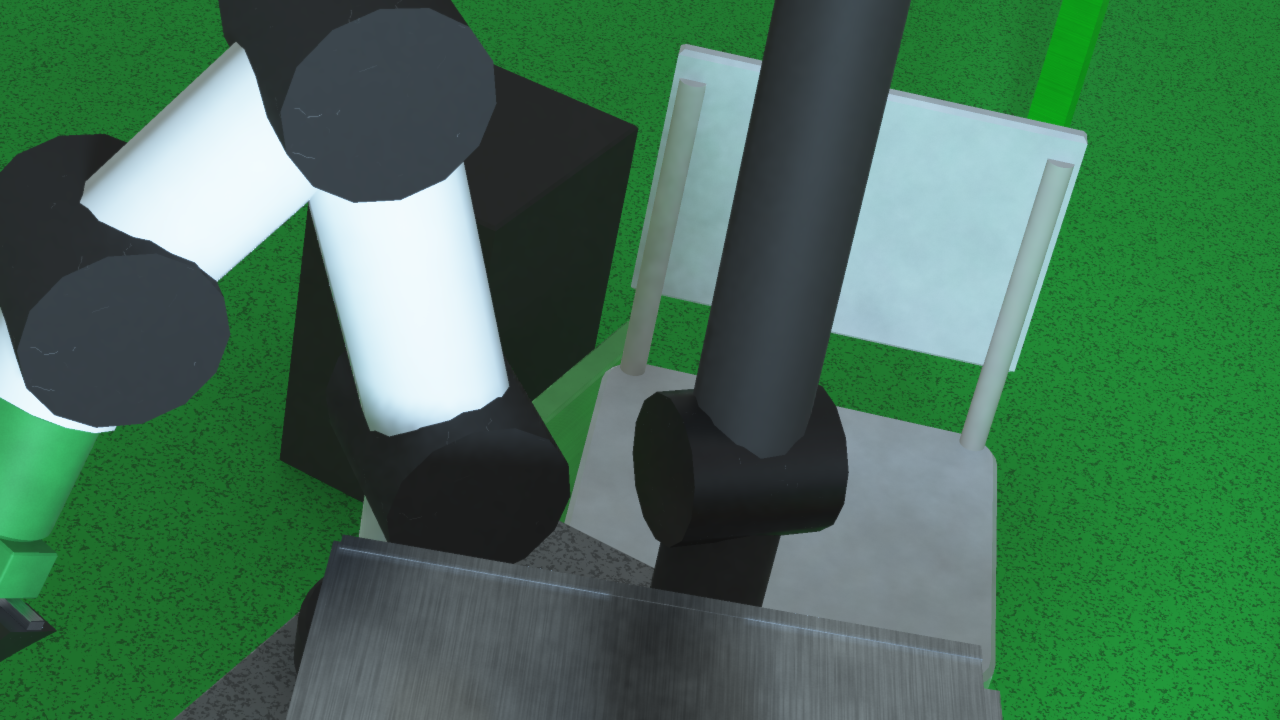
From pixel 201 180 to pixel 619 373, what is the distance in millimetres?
1430

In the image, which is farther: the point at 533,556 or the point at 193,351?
the point at 533,556

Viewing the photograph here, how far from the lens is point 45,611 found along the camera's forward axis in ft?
9.20

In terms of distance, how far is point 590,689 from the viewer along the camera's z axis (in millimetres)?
1058

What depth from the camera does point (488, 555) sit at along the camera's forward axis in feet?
4.44

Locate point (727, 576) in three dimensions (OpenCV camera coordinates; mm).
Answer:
(50, 124, 1369)

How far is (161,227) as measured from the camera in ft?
3.94

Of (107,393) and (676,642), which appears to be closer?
(676,642)

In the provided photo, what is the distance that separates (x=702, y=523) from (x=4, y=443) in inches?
14.85

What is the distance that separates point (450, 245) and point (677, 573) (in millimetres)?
260

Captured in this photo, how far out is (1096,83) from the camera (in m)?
4.47

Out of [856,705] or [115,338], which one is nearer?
[856,705]

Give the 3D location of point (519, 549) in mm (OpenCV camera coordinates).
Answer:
(-69, 108, 1360)

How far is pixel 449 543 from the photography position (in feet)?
4.38

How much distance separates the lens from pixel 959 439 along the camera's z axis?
8.557ft

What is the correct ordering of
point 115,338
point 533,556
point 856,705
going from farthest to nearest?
point 533,556, point 115,338, point 856,705

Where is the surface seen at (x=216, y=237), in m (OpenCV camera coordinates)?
(-0.214, -0.062, 1.205)

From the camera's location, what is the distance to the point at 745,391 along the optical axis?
1299mm

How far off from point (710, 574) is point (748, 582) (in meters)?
0.03

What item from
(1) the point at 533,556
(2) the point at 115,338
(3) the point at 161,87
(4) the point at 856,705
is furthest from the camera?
(3) the point at 161,87

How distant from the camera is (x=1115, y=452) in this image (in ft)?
11.38

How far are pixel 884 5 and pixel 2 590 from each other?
55.4 cm

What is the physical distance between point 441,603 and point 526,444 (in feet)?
0.78
